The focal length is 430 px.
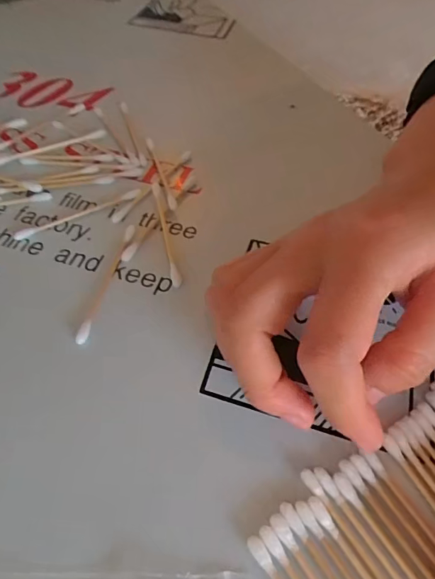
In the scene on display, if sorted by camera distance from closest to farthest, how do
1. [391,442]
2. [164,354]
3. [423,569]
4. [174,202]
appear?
[423,569] < [391,442] < [164,354] < [174,202]

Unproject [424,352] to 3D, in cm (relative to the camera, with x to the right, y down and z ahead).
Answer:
(7.1, 2.2, 14.6)

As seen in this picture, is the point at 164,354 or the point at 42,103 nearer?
the point at 164,354

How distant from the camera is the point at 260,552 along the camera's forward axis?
13.8cm

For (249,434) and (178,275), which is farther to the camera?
(178,275)

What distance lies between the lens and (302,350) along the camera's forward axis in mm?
133

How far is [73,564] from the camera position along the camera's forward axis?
0.454ft

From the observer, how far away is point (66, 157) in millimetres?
263

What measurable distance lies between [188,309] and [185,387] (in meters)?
0.04

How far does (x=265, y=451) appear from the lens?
0.527ft

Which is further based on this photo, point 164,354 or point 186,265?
point 186,265

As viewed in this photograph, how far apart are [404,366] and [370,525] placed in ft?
0.18

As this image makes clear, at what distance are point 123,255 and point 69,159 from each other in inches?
3.56

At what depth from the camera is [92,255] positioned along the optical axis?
219 millimetres

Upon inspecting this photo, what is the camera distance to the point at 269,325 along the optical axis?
14.6 centimetres

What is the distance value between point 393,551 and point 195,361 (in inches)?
3.77

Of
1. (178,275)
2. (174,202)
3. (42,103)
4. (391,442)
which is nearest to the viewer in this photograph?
(391,442)

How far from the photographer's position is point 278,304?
0.15 m

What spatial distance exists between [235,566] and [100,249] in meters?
0.15

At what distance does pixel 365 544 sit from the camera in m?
0.14

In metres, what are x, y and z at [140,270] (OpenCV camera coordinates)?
(-0.038, -0.009, 0.212)

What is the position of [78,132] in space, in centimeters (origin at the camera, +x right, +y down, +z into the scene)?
(-9.1, -10.3, 27.9)

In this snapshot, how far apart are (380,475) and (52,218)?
20.1 cm
